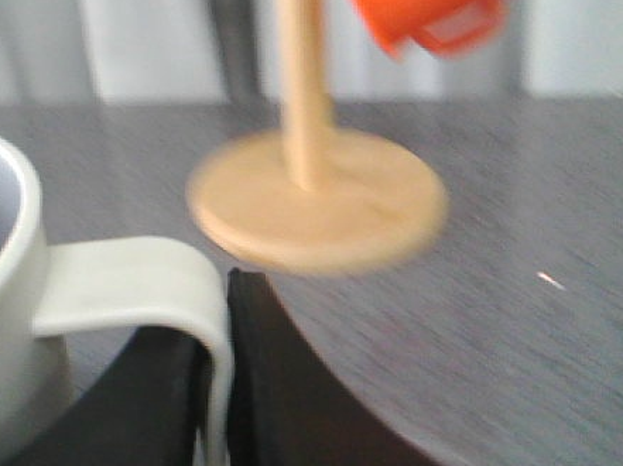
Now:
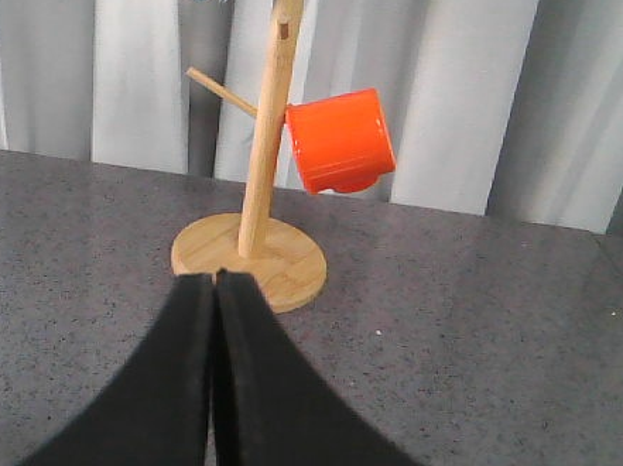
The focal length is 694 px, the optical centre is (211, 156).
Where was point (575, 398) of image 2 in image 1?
out of view
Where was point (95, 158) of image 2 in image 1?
[106, 100]
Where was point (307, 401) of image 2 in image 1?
on the gripper
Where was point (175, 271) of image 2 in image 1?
[197, 220]
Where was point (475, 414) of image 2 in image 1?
out of view
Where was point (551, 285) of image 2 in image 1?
out of view
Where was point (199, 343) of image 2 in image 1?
on the gripper
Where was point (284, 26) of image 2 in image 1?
out of view
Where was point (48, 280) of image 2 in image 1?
hidden
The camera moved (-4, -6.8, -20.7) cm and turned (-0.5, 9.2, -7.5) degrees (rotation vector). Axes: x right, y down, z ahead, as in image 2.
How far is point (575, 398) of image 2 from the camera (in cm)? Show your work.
In image 1: out of view, so can't triangulate
Depth ≈ 48.6 cm
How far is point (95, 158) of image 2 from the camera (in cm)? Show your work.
In image 1: (106, 100)
Lens distortion: small
Corrected for the turn = (106, 100) rotated by (0.5, -9.2, 7.5) degrees = (-3, 70)
Parallax in x = -3 − 95 = -98 px
Pixels from centre = -3 − 211 = -214 px
Depth = (focal length × move right − pixels from centre × move ahead) / parallax = (694 × (-4) − (-214) × (-20.7)) / (-98) = (-2776 − 4429.8) / (-98) = -7205.8 / (-98) = 73.5 cm
